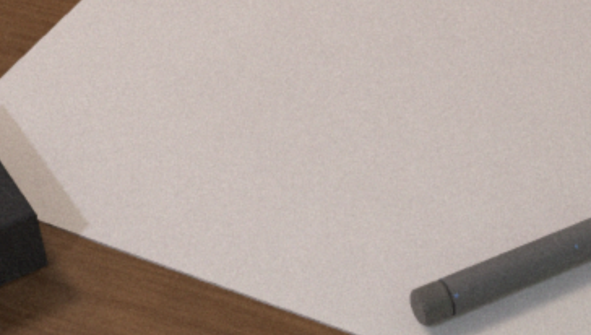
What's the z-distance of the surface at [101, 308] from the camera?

18 inches

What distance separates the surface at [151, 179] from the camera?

20 inches

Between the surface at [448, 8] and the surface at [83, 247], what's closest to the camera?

the surface at [83, 247]

